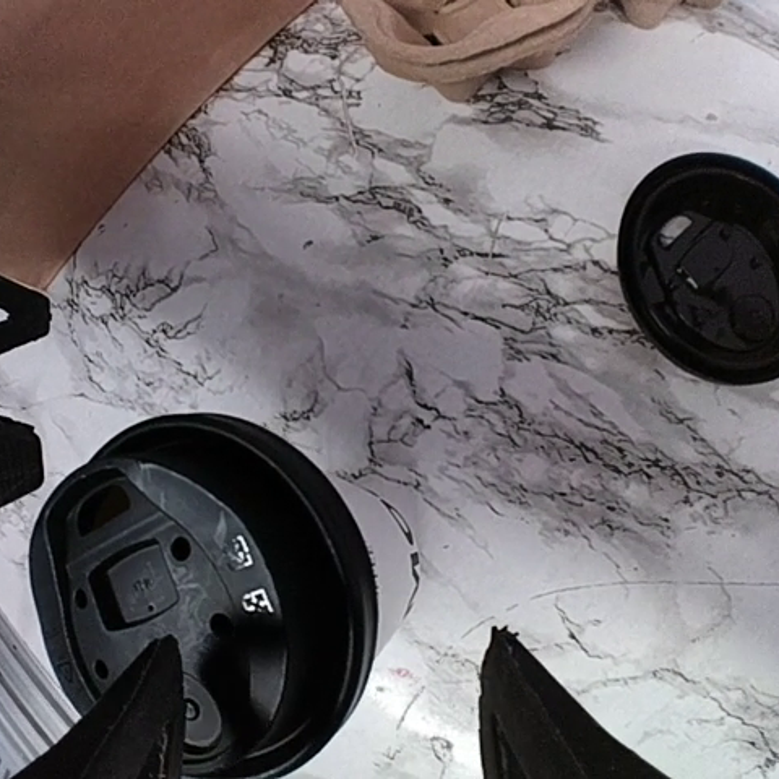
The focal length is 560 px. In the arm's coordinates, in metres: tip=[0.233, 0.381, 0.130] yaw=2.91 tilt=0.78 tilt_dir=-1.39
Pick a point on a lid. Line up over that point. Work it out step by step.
Lid: at (202, 593)
Where the gripper would land: (341, 662)
Gap right in the picture ≈ -0.025 m
Gap up in the picture ≈ 0.014 m
Picture right, in the arm's axes = (cos(yaw), sin(yaw)) = (cos(2.91), sin(2.91)) = (-0.973, 0.230)
Picture up, in the arm's axes = (-sin(yaw), cos(yaw)) = (-0.230, -0.973)
Move = gap right · picture right + gap up · picture up = -0.025 · (-0.973, 0.230) + 0.014 · (-0.230, -0.973) = (0.021, -0.019) m
Goal = tip + move = (0.233, 0.381) + (0.021, -0.019) = (0.254, 0.362) m
Length of the move = √(0.021² + (-0.019)²) = 0.028 m
Lined up before the move (within 0.02 m)? 0.028 ≥ 0.02, so no
